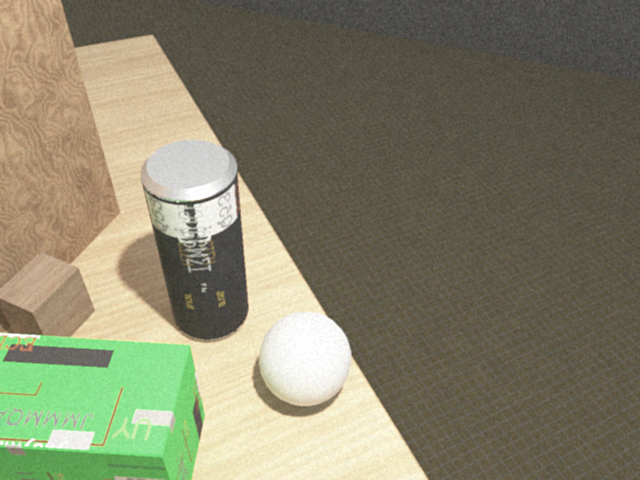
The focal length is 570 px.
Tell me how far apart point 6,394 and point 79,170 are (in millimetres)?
191

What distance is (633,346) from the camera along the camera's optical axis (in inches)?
60.08

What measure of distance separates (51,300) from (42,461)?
0.399 feet

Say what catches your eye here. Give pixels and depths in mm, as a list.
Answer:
- can [198,235]: 321 mm
- ball [305,358]: 327 mm

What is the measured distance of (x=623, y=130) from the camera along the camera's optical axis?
226.4 centimetres

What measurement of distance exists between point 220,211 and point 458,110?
2.162 m

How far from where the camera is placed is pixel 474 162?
6.828 feet

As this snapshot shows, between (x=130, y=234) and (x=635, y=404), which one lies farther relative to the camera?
(x=635, y=404)

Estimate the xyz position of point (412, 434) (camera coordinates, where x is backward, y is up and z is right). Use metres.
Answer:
(-1.328, -0.449, 0.214)

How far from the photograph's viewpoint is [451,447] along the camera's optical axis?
4.294 feet

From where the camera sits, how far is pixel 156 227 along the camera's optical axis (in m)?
0.327

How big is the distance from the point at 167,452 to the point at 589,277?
1672 millimetres

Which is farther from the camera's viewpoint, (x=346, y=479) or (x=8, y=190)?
(x=8, y=190)

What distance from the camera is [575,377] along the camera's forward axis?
145.2 centimetres

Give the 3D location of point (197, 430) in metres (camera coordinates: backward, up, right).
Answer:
(-0.334, -0.111, -0.071)

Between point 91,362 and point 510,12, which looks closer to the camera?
point 91,362

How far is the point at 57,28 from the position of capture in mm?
363

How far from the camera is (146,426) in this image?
0.269 m
